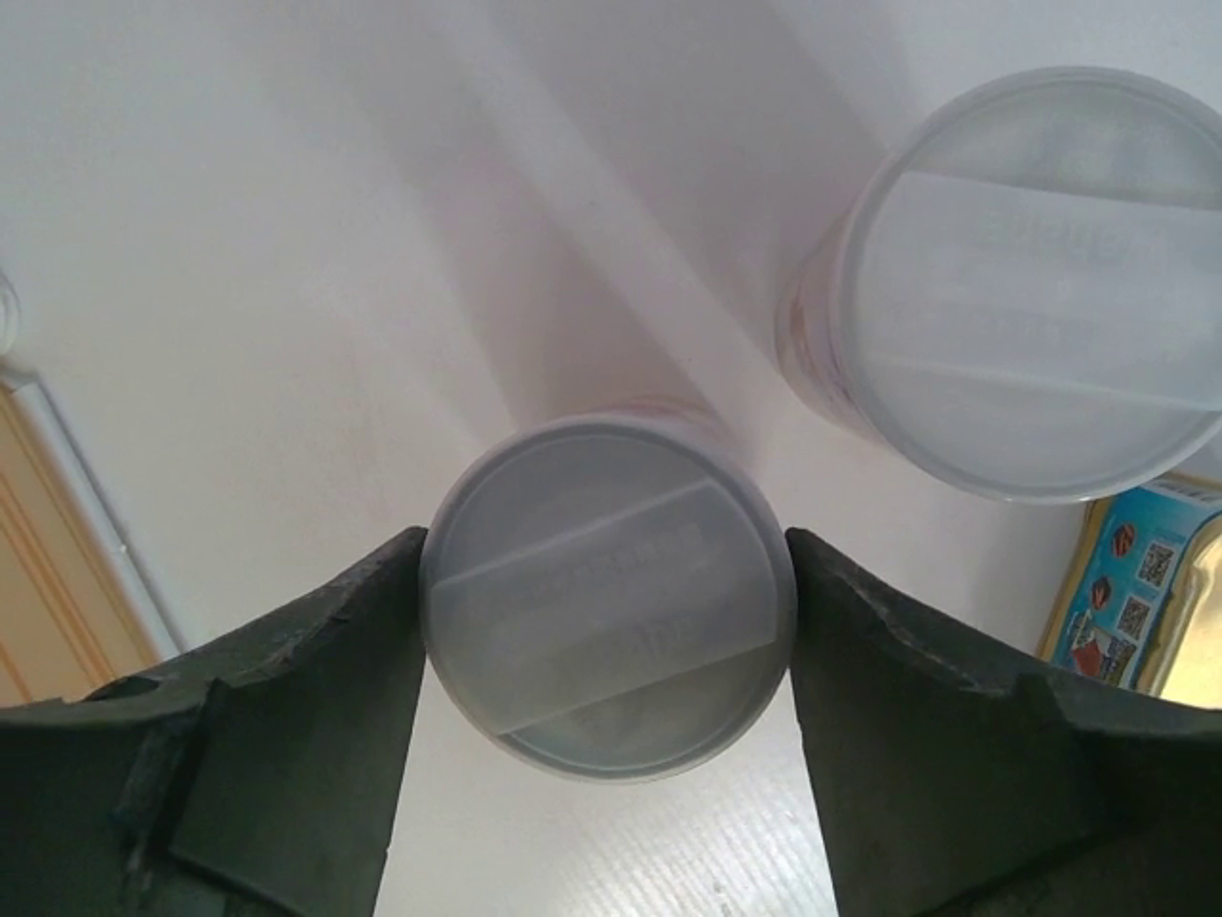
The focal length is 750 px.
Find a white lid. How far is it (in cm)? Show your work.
Position in the image: (1028, 295)
Opposite edges: (1028, 75), (1028, 499)
Size in the image = 499 - 75 = 424 px
True size ~ 6.5 cm
Distance = focal length * true size / size in the image = 750 * 6.5 / 424 = 11.5 cm
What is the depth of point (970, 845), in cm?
6.7
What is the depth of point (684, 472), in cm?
12.3
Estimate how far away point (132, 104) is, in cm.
25.3
